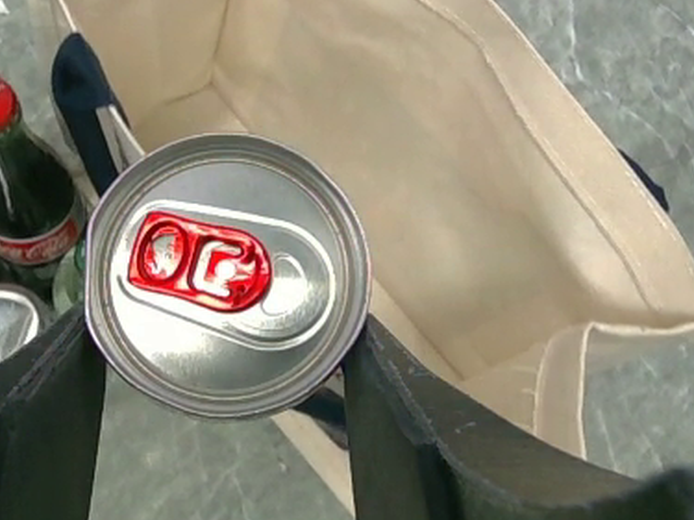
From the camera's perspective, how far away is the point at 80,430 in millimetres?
113

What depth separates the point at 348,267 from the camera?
0.432ft

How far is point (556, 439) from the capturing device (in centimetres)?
30.1

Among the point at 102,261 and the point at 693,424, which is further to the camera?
the point at 693,424

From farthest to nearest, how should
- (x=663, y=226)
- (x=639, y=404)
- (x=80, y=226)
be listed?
(x=639, y=404) > (x=80, y=226) > (x=663, y=226)

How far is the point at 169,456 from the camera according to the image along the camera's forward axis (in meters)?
0.49

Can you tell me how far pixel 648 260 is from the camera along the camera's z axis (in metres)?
0.35

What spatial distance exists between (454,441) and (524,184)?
31.8cm

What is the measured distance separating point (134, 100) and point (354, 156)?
155 millimetres

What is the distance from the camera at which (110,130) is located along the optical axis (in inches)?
11.77

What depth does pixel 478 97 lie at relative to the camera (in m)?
0.39

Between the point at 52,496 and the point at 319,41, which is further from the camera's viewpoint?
the point at 319,41

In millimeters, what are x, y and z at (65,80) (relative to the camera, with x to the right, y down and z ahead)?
(-118, -76, 291)

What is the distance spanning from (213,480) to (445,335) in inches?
7.54

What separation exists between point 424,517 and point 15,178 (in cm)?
31.5

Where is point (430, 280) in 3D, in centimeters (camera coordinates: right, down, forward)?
(5.6, 1.4, 51.2)

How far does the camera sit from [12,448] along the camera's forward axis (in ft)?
0.26
